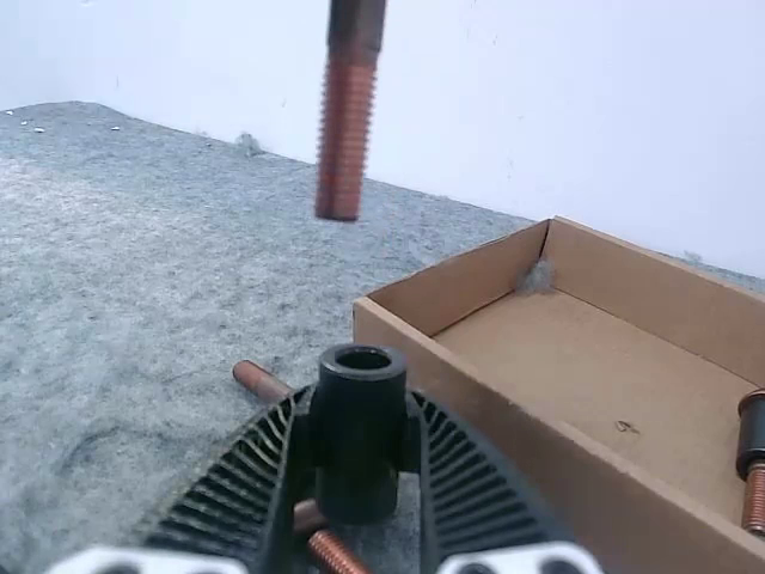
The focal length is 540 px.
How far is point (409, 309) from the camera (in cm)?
23.5
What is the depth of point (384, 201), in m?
0.424
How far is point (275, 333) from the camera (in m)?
0.262
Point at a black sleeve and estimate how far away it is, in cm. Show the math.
Position in the image: (360, 432)
Edge pixels: (358, 344), (358, 524)
Size in pixels = 524 - 344 = 180 px
Real size ≈ 4.1 cm
Distance from the camera = focal length × real size / size in pixels = 540 × 4.1 / 180 = 12.3 cm
